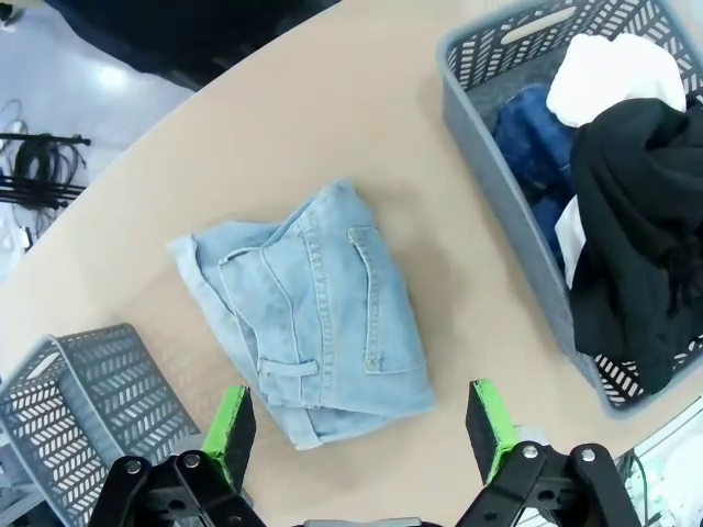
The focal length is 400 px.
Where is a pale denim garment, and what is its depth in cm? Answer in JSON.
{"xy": [301, 296], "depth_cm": 33.1}
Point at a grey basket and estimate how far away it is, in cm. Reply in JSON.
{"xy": [513, 49], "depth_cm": 28.5}
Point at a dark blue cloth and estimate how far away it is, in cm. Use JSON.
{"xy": [535, 143], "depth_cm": 26.6}
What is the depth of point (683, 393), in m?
0.332
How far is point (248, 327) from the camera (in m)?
0.366
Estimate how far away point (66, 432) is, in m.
0.423
